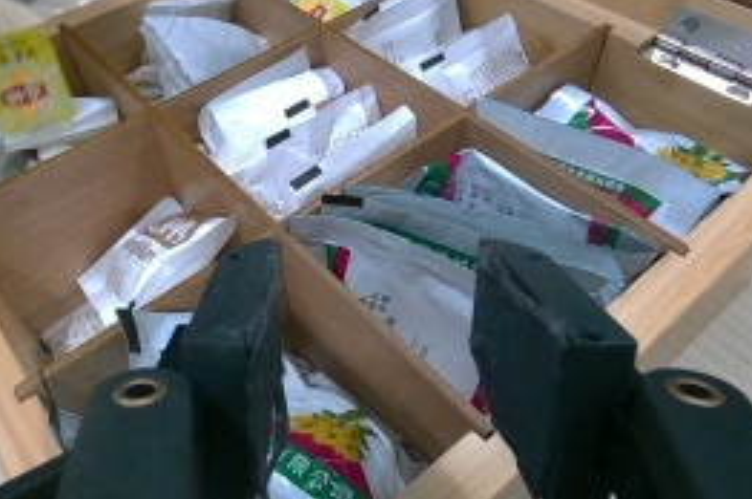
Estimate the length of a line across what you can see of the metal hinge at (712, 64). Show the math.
True size ≈ 2.0 cm
Edge pixels: (703, 85), (729, 28)
Size in the image = √((729 - 703)² + (85 - 28)²) = 63 px
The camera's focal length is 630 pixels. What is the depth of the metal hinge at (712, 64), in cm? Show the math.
Distance = focal length × true size / size in the image = 630 × 2.0 / 63 = 20.0 cm
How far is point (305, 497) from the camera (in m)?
0.11
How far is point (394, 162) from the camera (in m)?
0.17
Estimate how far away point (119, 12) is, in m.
0.24
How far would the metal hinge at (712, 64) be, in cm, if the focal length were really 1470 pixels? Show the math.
Distance = focal length × true size / size in the image = 1470 × 2.0 / 63 = 46.7 cm
